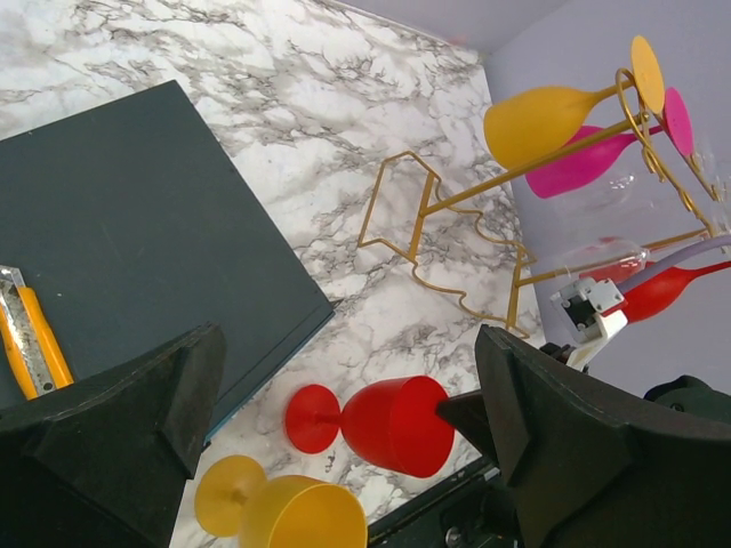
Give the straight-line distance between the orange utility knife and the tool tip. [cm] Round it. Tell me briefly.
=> The distance from the fingertips to the orange utility knife is 29 cm.
